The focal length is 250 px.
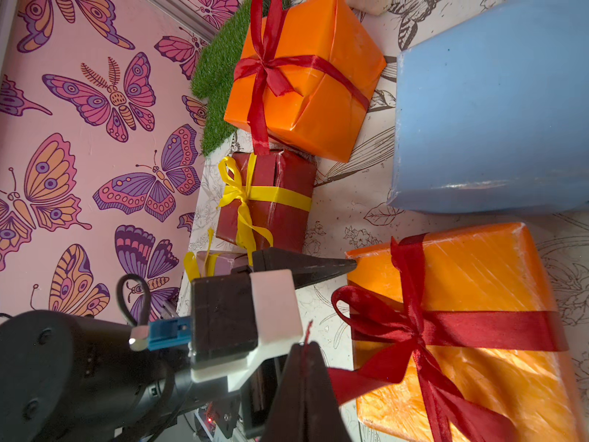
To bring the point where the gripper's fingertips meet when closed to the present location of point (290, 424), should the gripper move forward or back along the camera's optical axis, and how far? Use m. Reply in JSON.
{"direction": "back", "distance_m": 0.034}

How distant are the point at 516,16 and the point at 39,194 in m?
0.777

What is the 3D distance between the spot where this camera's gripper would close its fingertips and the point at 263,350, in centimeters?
1.9

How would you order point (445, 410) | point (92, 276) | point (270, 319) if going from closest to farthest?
point (270, 319), point (445, 410), point (92, 276)

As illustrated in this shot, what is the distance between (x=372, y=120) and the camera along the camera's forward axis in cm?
32.2

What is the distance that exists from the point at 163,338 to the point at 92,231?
25.41 inches

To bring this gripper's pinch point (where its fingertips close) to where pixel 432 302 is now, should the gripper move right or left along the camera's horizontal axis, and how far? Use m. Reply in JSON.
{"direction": "right", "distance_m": 0.095}

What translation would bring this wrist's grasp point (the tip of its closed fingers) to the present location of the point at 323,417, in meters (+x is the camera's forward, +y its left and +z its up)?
(-0.033, -0.003, 0.003)

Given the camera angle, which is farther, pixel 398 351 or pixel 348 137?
pixel 348 137

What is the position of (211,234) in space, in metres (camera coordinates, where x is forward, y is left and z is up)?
(0.426, 0.139, -0.020)

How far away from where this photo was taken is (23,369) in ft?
0.413

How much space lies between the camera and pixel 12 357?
12.9cm

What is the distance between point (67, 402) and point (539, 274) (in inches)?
9.87

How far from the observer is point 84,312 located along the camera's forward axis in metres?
0.610

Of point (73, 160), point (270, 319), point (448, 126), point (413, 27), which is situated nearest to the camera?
point (270, 319)

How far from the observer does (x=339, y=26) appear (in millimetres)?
252

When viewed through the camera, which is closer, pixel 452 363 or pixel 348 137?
pixel 452 363

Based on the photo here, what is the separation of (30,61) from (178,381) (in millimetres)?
671

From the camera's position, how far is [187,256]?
0.442m

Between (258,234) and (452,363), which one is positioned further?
(258,234)

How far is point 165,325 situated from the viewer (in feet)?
0.361

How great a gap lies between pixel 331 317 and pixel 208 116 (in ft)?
1.882

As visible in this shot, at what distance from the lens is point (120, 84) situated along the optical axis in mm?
600

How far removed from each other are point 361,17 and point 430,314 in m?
0.386

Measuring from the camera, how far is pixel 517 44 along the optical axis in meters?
0.158

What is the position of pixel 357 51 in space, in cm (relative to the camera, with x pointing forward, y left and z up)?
(27.5, -7.2, 17.9)

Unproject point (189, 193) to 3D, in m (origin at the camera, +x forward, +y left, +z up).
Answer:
(0.740, 0.306, 0.075)
